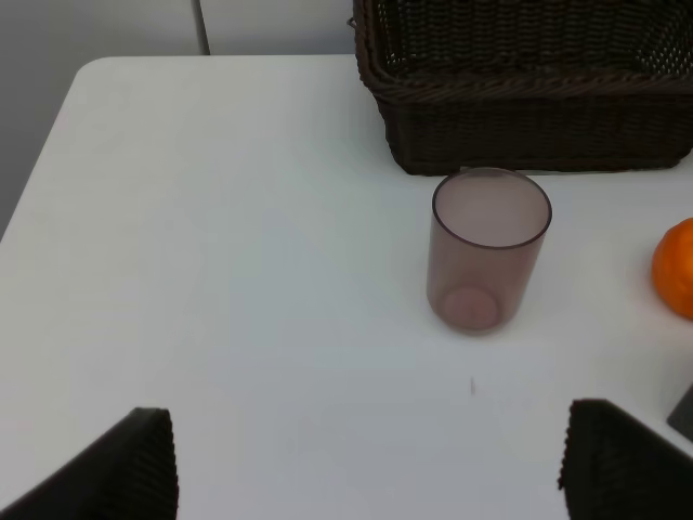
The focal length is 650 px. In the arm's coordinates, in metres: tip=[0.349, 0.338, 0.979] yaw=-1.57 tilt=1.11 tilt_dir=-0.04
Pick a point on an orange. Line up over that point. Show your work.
Orange: pixel (672, 260)
Where the gripper would land: below the image
Offset right in the image ≈ 0.222 m
Offset up in the image ≈ 0.222 m
Image right, in the arm's axes = (cos(yaw), sin(yaw)) = (cos(-1.57), sin(-1.57)) = (0.001, -1.000)
Image up, in the arm's axes = (-sin(yaw), cos(yaw)) = (1.000, 0.001)
Move = offset right × image right + offset up × image up = 0.222 × (0.001, -1.000) + 0.222 × (1.000, 0.001) = (0.222, -0.222) m
Target = tip + move = (0.349, 0.338) + (0.222, -0.222) = (0.571, 0.116) m
Distance to move = √(0.222² + (-0.222)²) = 0.314 m
Lined up to begin with (within 0.02 m)? 0.314 ≥ 0.02, so no
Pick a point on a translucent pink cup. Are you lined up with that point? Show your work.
Translucent pink cup: pixel (492, 211)
Where the gripper would land: below the image
Offset right in the image ≈ 0.096 m
Offset up in the image ≈ 0.229 m
Image right, in the arm's axes = (cos(yaw), sin(yaw)) = (cos(-1.57), sin(-1.57)) = (0.001, -1.000)
Image up, in the arm's axes = (-sin(yaw), cos(yaw)) = (1.000, 0.001)
Move = offset right × image right + offset up × image up = 0.096 × (0.001, -1.000) + 0.229 × (1.000, 0.001) = (0.229, -0.096) m
Target = tip + move = (0.349, 0.338) + (0.229, -0.096) = (0.578, 0.242) m
Distance to move = √(0.229² + (-0.096)²) = 0.248 m
Lined up (within 0.02 m)? 0.248 ≥ 0.02, so no
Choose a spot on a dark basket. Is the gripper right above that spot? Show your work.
Dark basket: pixel (566, 86)
Where the gripper would land: below the image
Offset right in the image ≈ 0.156 m
Offset up in the image ≈ 0.326 m
Image right, in the arm's axes = (cos(yaw), sin(yaw)) = (cos(-1.57), sin(-1.57)) = (0.001, -1.000)
Image up, in the arm's axes = (-sin(yaw), cos(yaw)) = (1.000, 0.001)
Move = offset right × image right + offset up × image up = 0.156 × (0.001, -1.000) + 0.326 × (1.000, 0.001) = (0.326, -0.156) m
Target = tip + move = (0.349, 0.338) + (0.326, -0.156) = (0.675, 0.182) m
Distance to move = √(0.326² + (-0.156)²) = 0.361 m
Lined up (within 0.02 m)? 0.361 ≥ 0.02, so no
